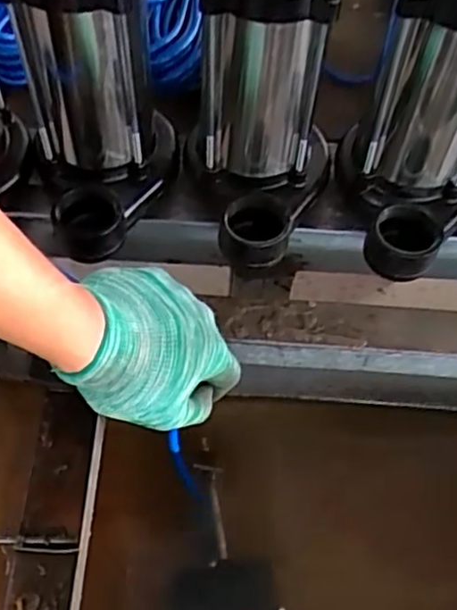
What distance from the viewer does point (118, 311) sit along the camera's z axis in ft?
1.40

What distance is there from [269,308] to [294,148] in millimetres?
131

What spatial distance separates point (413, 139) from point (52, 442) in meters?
0.36

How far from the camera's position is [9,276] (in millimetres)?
338

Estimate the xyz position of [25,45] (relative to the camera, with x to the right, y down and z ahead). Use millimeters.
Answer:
(-146, -183, 502)

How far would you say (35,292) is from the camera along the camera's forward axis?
13.87 inches

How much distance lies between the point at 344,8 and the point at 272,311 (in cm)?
42.2

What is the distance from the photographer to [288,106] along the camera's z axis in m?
0.55

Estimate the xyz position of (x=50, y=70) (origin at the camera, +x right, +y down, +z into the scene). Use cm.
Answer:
(-13.3, -17.1, 51.8)

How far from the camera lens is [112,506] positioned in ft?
2.00

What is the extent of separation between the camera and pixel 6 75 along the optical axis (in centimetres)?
66.4

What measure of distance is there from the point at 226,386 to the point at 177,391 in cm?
6.2

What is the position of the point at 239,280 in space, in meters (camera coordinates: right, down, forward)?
(0.010, -0.020, 0.646)

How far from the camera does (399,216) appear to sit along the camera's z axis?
559 millimetres

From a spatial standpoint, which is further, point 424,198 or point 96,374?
point 424,198

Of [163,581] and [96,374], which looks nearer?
[96,374]

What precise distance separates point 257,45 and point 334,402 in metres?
0.30

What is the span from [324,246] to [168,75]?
8.64 inches

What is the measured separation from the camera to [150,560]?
1.870 ft

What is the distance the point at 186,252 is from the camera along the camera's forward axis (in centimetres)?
61.6
